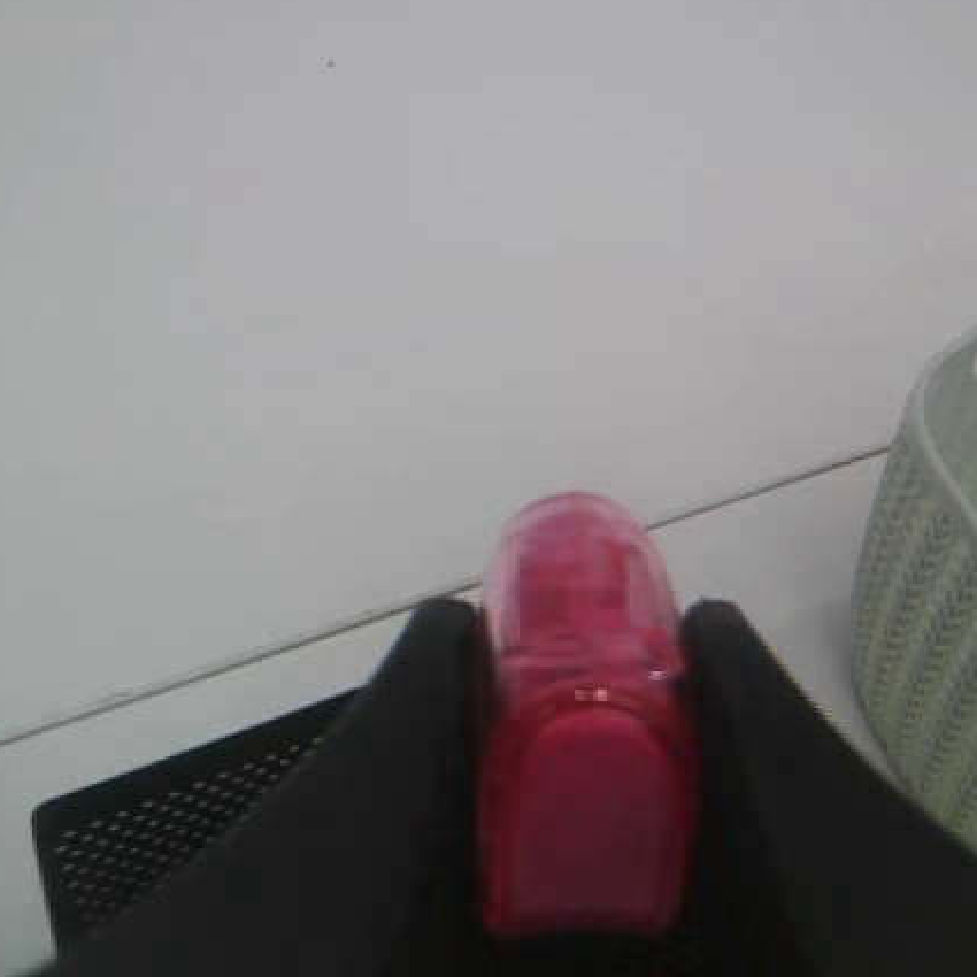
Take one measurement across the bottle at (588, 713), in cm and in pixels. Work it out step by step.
Physical size ≈ 1.6 cm
Opposite edges: (493, 713), (686, 713)
Size in pixels = 686 − 493 = 193 px
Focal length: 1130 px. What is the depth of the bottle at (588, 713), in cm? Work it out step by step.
Distance = focal length × physical size ÷ size in pixels = 1130 × 1.6 ÷ 193 = 9.4 cm
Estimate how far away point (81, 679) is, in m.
0.268
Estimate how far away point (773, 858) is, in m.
0.075
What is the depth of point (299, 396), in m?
0.341
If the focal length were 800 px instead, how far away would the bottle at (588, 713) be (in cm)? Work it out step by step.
Distance = focal length × physical size ÷ size in pixels = 800 × 1.6 ÷ 193 = 6.6 cm
